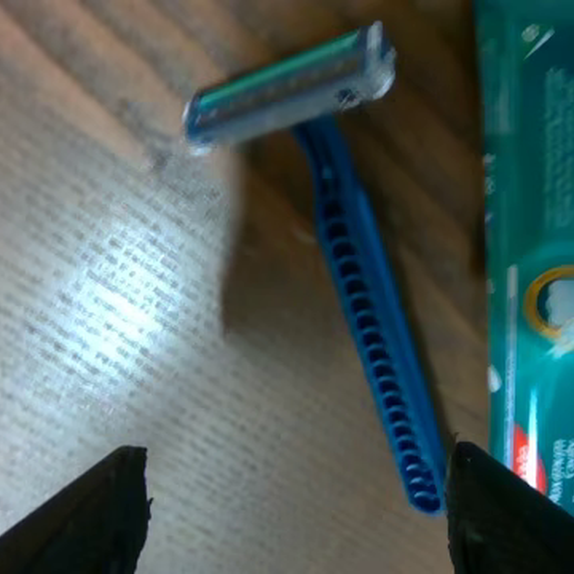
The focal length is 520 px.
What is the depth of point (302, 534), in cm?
15.1
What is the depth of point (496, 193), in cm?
10.4
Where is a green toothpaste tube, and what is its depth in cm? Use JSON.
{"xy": [562, 47], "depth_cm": 9.3}
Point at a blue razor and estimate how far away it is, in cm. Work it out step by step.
Location: (335, 77)
Opposite edges: (278, 62), (442, 482)
Apparent span = √((442 − 278)² + (482 − 62)²) = 451 px
Real span ≈ 7.7 cm
Depth = focal length × real span ÷ apparent span = 520 × 7.7 ÷ 451 = 8.9 cm
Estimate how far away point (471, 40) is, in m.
0.103
